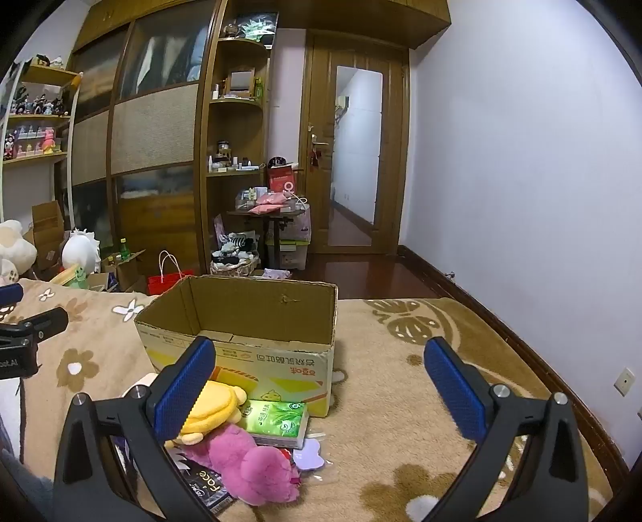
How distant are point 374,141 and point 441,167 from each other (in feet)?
2.08

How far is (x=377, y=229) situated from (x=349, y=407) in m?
1.99

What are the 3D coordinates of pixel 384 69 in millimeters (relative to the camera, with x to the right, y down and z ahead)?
(555, -1701, 1583)

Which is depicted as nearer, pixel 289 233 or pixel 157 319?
pixel 157 319

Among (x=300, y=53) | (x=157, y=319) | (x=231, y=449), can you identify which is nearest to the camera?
(x=231, y=449)

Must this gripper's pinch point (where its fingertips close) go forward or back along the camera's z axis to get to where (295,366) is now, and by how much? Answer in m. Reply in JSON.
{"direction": "forward", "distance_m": 0.095}

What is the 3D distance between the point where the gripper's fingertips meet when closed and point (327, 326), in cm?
24.6

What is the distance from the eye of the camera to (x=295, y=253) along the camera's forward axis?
5.479 feet

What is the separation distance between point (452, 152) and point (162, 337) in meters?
1.77

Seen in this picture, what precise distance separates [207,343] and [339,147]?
2056 mm

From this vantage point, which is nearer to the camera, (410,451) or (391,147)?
(410,451)

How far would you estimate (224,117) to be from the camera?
1287 mm

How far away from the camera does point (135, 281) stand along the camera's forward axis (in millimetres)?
1099

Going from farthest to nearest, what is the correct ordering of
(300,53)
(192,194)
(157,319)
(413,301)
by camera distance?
(300,53) → (192,194) → (413,301) → (157,319)

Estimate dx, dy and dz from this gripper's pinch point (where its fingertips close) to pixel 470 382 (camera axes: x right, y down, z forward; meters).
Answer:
(0.048, 0.002, -0.065)

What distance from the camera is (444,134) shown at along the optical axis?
141.0cm

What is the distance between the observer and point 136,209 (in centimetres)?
127.0

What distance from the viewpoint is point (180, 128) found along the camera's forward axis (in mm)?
1080

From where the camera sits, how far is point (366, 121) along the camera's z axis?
1791mm

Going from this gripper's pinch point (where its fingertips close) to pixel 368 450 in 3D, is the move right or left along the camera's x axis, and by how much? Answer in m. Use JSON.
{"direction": "right", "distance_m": 0.051}

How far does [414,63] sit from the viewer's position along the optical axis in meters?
1.54

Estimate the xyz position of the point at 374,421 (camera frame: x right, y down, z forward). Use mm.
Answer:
(65, 184, 248)

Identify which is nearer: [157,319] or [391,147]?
[157,319]

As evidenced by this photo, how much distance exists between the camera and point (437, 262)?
1663mm

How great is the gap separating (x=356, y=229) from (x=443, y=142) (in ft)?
3.50

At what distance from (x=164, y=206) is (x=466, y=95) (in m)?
2.05

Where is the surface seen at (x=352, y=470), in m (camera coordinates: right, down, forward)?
(0.033, 0.208, 0.188)
